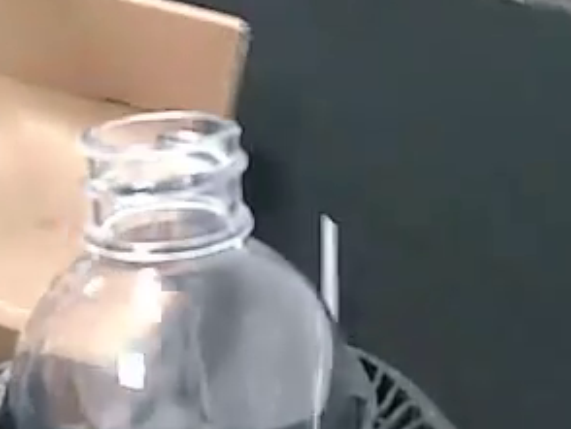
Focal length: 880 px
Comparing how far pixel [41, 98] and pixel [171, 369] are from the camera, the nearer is pixel [171, 369].
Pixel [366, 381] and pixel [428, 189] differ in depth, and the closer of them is pixel [366, 381].
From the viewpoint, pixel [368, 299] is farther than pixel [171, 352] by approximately 0.19 m.
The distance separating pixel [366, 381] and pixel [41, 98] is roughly 0.25 m.
